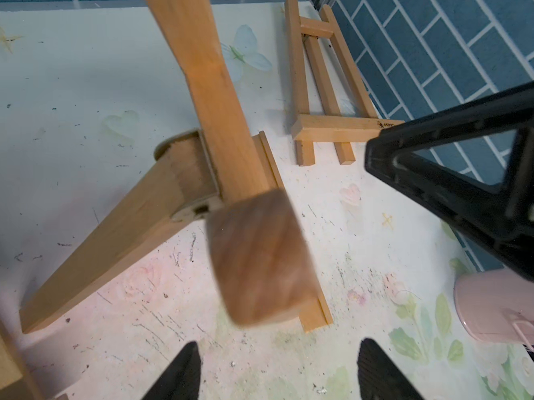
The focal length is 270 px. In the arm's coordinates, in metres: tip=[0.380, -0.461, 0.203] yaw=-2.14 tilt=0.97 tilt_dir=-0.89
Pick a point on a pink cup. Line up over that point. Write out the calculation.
Pink cup: pixel (507, 312)
Spot straight below the gripper: (197, 331)
Offset right in the image ≈ 0.382 m
Offset up in the image ≈ 0.015 m
Image right, in the arm's axes = (cos(yaw), sin(yaw)) = (cos(-2.14), sin(-2.14)) = (-0.539, -0.842)
Image up, in the arm's axes = (-sin(yaw), cos(yaw)) = (0.842, -0.539)
Move = offset right * image right + offset up * image up = 0.382 * (-0.539, -0.842) + 0.015 * (0.842, -0.539) = (-0.193, -0.330) m
Goal = tip + move = (0.380, -0.461) + (-0.193, -0.330) = (0.187, -0.791) m
Distance to move = sqrt((-0.193)^2 + (-0.330)^2) = 0.382 m
Lined up to begin with (within 0.02 m)? 0.382 >= 0.02, so no
